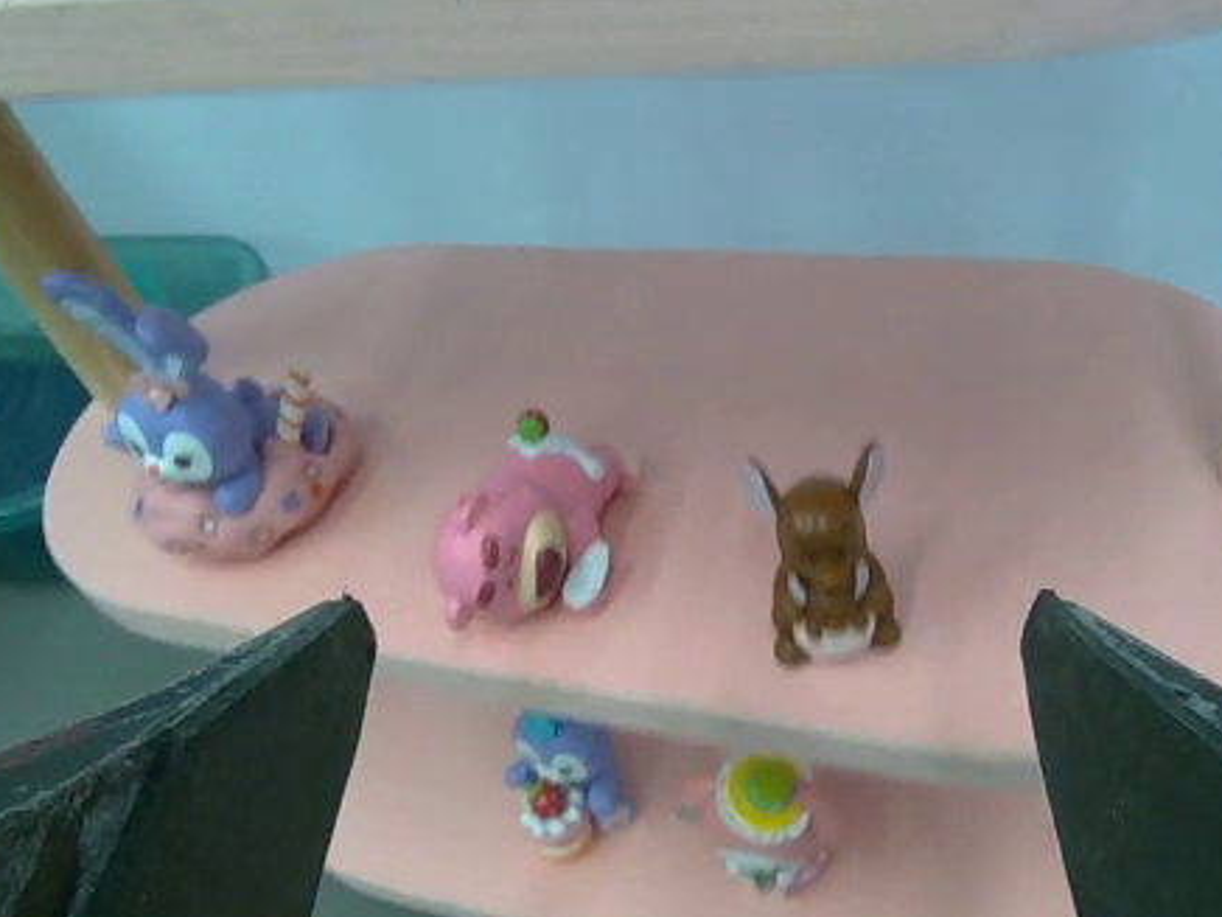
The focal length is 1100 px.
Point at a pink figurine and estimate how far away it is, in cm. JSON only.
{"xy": [760, 814], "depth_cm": 35.0}
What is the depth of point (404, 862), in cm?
42.1
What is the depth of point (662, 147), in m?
0.619
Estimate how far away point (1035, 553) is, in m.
0.265
